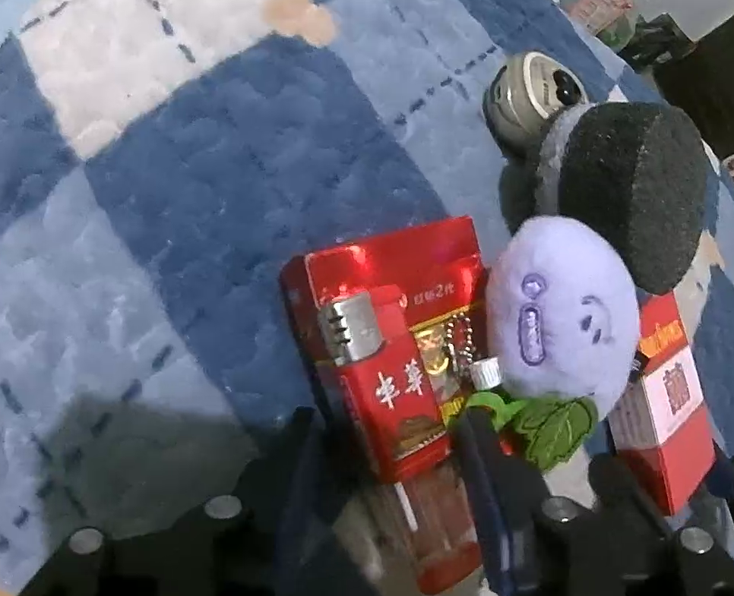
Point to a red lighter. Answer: (385, 403)
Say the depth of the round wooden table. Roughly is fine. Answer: I don't see the round wooden table anywhere in the frame.
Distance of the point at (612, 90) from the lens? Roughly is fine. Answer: 26 cm
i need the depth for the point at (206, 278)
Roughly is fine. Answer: 13 cm
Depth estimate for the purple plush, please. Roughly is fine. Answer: 12 cm
